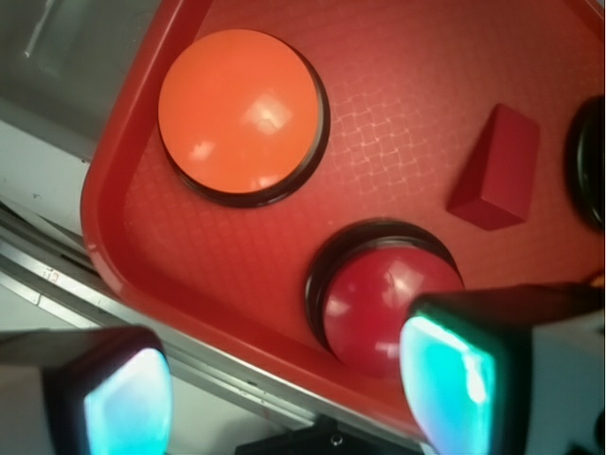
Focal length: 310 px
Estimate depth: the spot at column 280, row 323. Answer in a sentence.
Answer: Its depth is about 18.5 cm.
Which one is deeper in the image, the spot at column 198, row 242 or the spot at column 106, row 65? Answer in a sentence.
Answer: The spot at column 106, row 65 is the more distant one.
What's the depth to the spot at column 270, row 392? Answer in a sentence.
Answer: Its depth is about 18.2 cm.
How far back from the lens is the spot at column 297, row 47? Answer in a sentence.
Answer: It's roughly 16.0 cm from the lens.
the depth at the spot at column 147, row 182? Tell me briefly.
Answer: 17.0 cm from the camera.
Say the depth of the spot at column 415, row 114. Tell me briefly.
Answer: Around 16.5 cm.
